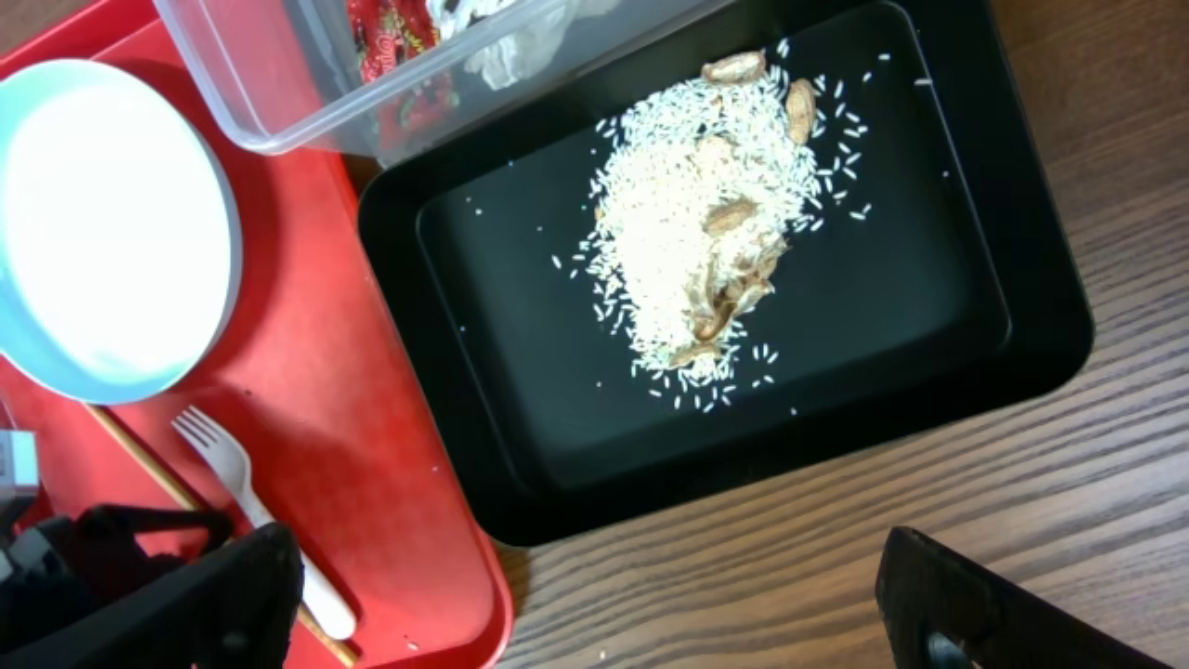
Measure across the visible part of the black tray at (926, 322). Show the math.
Real size ≈ 27.0 cm
Edges: (410, 351), (1033, 152)
Apparent size = √((1033 - 410)² + (351 - 152)²) = 654 px
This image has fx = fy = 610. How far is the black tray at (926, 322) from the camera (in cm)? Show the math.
Distance = focal length × real size / apparent size = 610 × 27.0 / 654 = 25.2 cm
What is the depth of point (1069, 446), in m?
0.268
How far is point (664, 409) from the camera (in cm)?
29.9
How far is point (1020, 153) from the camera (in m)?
0.226
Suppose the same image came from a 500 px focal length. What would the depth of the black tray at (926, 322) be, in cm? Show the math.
Distance = focal length × real size / apparent size = 500 × 27.0 / 654 = 20.6 cm
